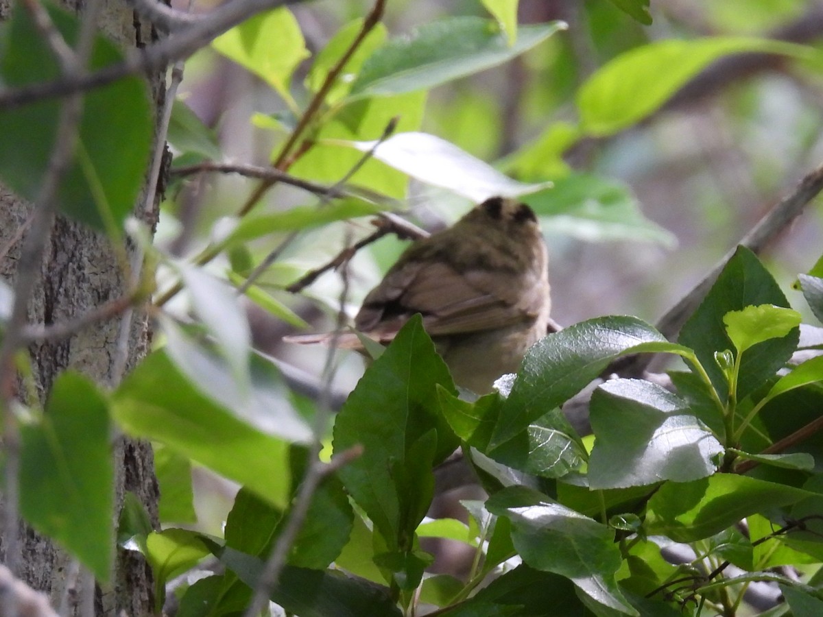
1. To grasp the bird near <466, 293>, what opening width is needed? I need it in m. No need to be exact.
0.06 meters
